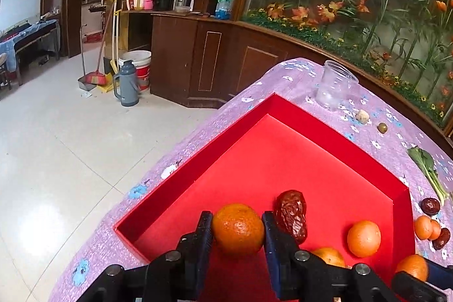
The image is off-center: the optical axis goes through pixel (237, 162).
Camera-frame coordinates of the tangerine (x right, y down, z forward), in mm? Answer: 0, 32, 98
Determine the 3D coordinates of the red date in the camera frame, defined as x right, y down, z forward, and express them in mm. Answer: 41, 38, 145
